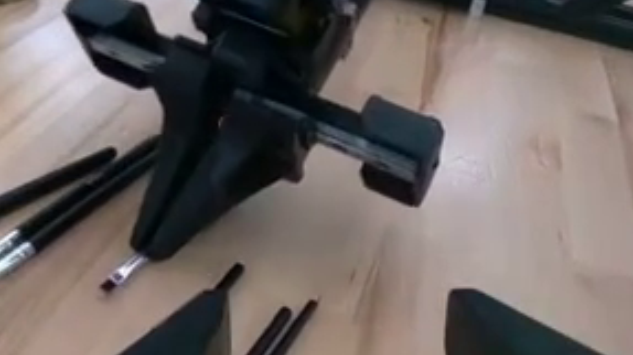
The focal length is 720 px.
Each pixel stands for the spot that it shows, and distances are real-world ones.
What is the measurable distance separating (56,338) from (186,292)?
0.056 meters

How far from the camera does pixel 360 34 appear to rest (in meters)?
0.563

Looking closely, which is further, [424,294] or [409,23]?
[409,23]

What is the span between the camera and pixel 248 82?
29.8 cm

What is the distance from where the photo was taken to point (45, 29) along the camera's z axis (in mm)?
467

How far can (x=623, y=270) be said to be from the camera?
36.4 cm

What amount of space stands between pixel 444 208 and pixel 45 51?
0.264m

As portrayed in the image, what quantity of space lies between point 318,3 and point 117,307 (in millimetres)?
145

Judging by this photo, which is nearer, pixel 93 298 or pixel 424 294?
pixel 93 298

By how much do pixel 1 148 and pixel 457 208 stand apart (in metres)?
0.236

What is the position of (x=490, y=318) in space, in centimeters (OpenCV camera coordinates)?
(2.2, 1.8, 9.2)

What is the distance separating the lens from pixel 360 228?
352 millimetres

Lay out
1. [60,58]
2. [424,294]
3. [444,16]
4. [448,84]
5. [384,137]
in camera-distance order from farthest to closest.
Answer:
[444,16] → [448,84] → [60,58] → [424,294] → [384,137]

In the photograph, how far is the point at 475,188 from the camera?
1.323 feet

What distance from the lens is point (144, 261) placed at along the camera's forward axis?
299mm

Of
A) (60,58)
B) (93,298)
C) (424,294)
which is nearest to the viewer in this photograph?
(93,298)

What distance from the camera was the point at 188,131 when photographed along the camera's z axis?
11.95 inches

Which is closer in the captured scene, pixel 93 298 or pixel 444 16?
pixel 93 298

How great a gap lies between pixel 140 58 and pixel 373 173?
0.391 ft

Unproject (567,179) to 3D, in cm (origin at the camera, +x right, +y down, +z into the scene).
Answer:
(14.9, 0.2, 43.4)

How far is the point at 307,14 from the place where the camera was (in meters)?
0.290

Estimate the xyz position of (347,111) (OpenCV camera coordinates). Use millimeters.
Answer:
(12, -28, 302)

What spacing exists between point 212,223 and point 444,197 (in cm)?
13.2
